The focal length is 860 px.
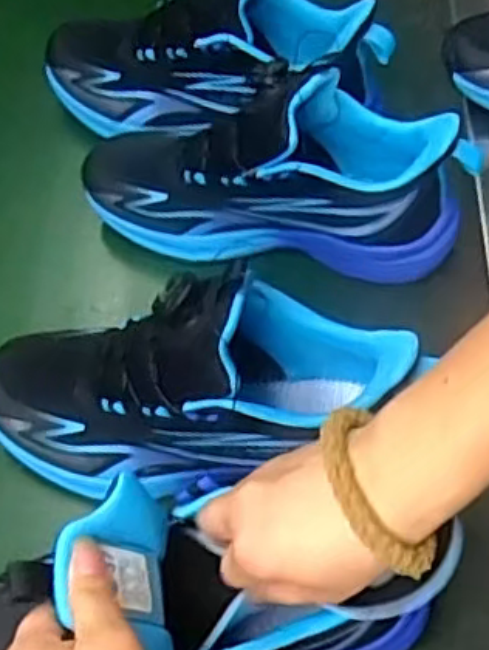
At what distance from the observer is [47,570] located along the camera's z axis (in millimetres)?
359

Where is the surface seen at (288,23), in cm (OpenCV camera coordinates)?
(3.3, -21.5, 62.1)

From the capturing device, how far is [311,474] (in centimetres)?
33.9

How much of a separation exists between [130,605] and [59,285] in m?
0.295

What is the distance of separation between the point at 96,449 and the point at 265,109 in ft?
0.715

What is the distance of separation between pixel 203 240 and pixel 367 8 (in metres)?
0.186

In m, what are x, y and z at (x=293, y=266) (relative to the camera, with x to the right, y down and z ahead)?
(0.035, -0.040, 0.600)

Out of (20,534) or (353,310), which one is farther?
(353,310)

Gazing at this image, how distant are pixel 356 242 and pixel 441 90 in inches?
8.16

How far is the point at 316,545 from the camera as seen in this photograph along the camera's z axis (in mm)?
329

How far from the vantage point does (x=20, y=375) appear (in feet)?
1.678

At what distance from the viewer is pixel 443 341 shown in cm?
59.9

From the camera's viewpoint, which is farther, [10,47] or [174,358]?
[10,47]

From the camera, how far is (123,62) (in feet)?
2.075

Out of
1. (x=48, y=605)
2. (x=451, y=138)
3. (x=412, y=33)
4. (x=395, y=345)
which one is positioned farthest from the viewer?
(x=412, y=33)

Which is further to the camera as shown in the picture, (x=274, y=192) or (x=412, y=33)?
(x=412, y=33)

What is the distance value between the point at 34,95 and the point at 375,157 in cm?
28.6

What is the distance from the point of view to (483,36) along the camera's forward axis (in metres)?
0.602

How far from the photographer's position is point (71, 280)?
612mm

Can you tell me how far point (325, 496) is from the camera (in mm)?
332

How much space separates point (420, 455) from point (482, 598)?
0.663ft

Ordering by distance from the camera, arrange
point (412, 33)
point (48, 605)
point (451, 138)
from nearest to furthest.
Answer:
point (48, 605), point (451, 138), point (412, 33)

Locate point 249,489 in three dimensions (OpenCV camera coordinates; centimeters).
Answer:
(0.3, 6.6, 34.8)
